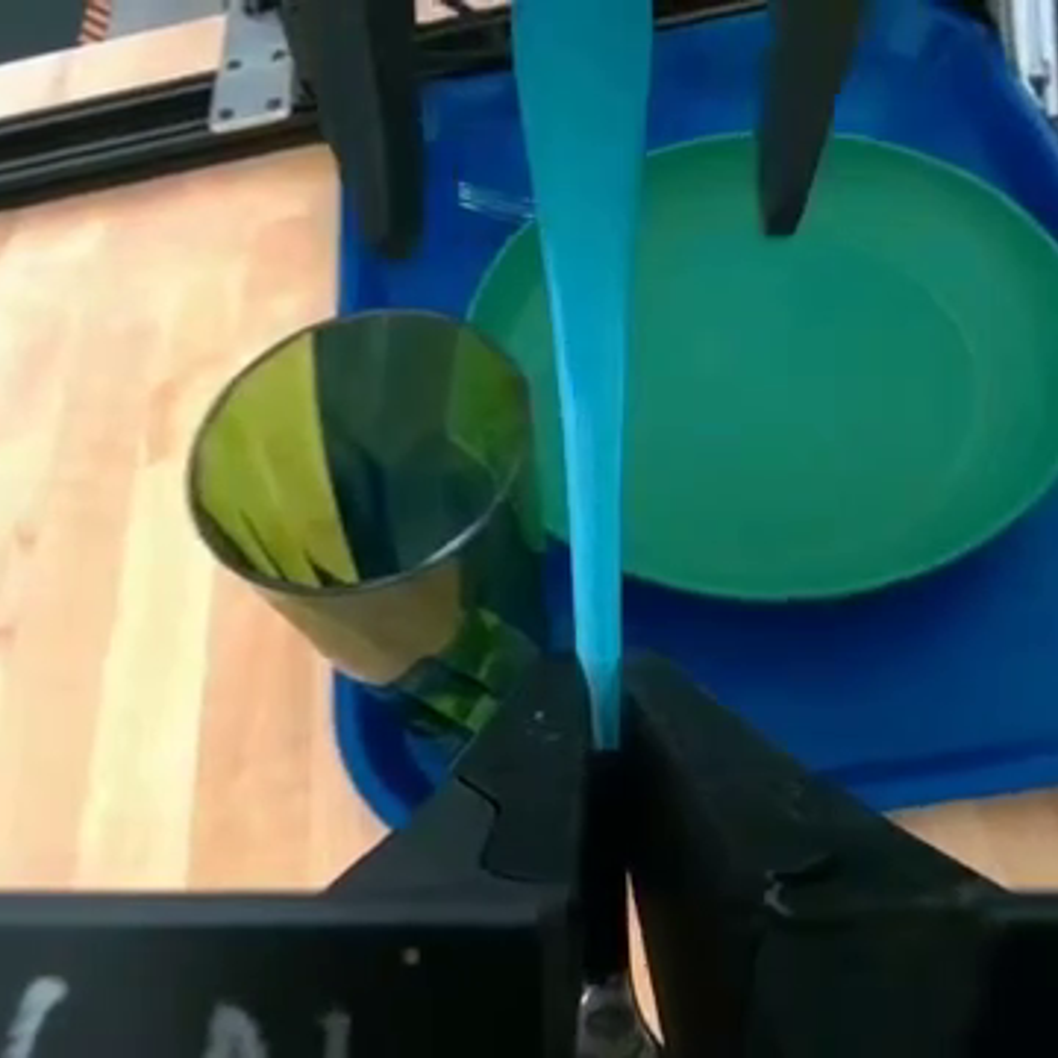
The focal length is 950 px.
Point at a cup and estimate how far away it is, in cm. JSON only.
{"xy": [360, 474], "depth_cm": 29.0}
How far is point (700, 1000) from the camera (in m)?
0.072
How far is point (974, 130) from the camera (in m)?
0.487
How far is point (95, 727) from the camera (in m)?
0.391
